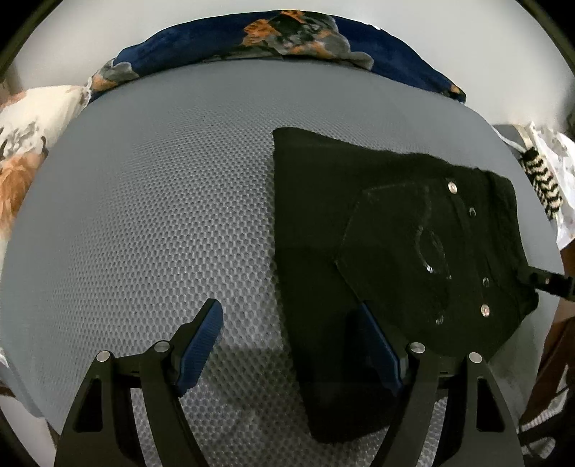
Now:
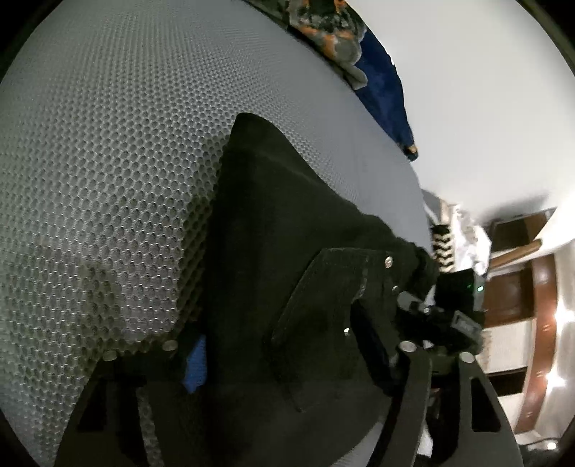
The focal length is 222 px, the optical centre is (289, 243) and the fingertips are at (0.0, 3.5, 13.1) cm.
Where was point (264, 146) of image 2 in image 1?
[288, 141]
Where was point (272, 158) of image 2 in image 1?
[296, 145]
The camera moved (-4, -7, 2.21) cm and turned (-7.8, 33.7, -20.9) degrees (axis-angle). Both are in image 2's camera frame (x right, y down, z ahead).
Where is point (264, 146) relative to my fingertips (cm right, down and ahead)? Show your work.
Match in image 1: (288, 141)
Lens distortion: small
Corrected for the turn = (288, 141) rotated by (7.8, -33.7, 20.9) degrees = (194, 64)
Parallax in y = 64 - 146 = -82 px
Pixels from centre = 64 - 243 = -179 px
Depth = (focal length × move down - pixels from centre × move ahead) / parallax = (222 × (-7) - (-179) × 2.21) / (-82) = (-1554 - (-395.59)) / (-82) = -1158.41 / (-82) = 14.1 cm
Right of the camera ≈ -1.7 cm
Down from the camera ≈ -6.6 cm
Offset = (right, down, depth) - fingertips = (-1.7, -6.6, 14.1) - (0.0, 3.5, 13.1) = (-1.7, -10.1, 1.0) cm
Between the fingers? no
